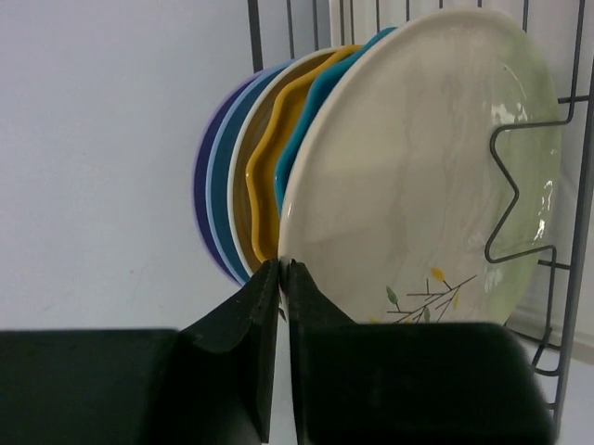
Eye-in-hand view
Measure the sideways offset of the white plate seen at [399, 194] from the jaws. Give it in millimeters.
56 mm to the right
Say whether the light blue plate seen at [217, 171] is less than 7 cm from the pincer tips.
no
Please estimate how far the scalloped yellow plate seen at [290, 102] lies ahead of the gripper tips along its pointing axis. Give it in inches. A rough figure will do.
4 in
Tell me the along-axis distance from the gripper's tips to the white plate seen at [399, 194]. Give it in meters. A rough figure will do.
0.04 m
